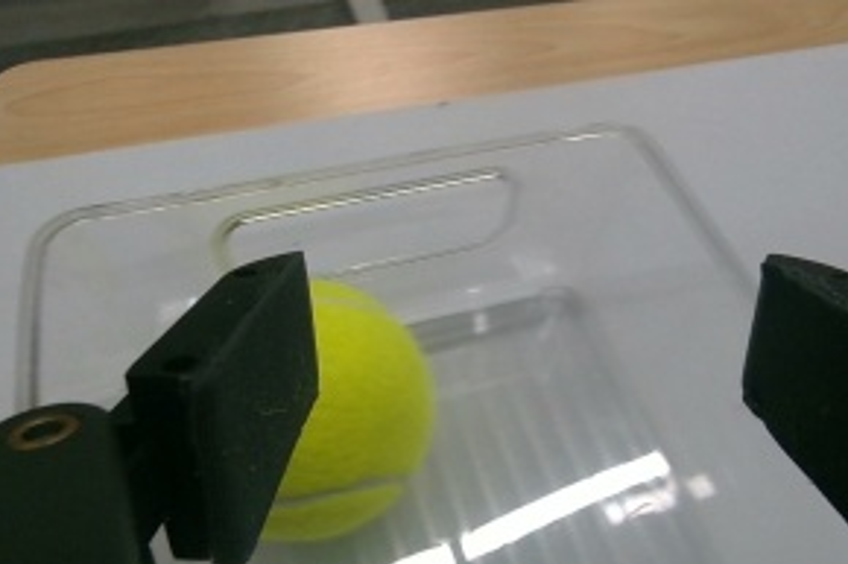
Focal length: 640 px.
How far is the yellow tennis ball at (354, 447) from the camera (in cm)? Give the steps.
True size: about 5.9 cm
Opposite edges: (338, 534), (381, 305)
Size in the image = sqrt((381 - 338)^2 + (534 - 305)^2) = 233 px
Distance from the camera = focal length * true size / size in the image = 640 * 5.9 / 233 = 16.2 cm
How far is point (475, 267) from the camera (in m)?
0.24
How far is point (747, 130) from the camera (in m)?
0.31
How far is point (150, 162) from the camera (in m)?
0.26
